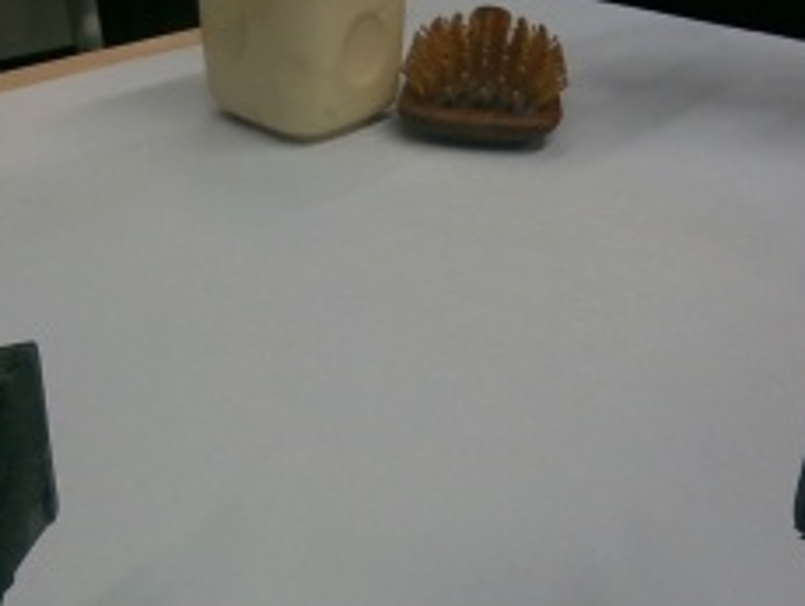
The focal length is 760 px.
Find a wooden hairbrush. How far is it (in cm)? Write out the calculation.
Position in the image: (484, 61)
Edges: (404, 75), (565, 75)
Size in the image = 565 - 404 = 161 px
Actual size: about 8.3 cm
Distance = focal length * actual size / size in the image = 760 * 8.3 / 161 = 39.2 cm
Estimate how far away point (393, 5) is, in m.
0.37
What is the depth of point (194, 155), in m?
0.36
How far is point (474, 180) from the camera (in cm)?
34.9
